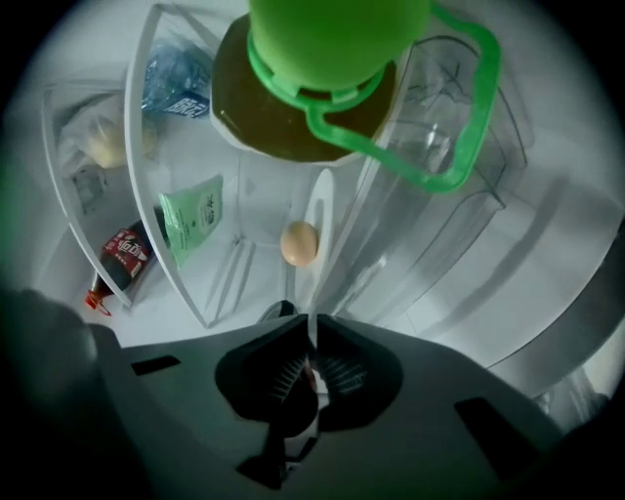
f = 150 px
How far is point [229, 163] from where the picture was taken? 29.6 centimetres
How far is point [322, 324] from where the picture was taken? 9.6 centimetres
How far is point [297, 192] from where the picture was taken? 35.6 centimetres
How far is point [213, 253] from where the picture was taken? 36.3 centimetres
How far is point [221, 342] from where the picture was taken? 5.9 centimetres
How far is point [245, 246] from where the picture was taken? 41.3 centimetres
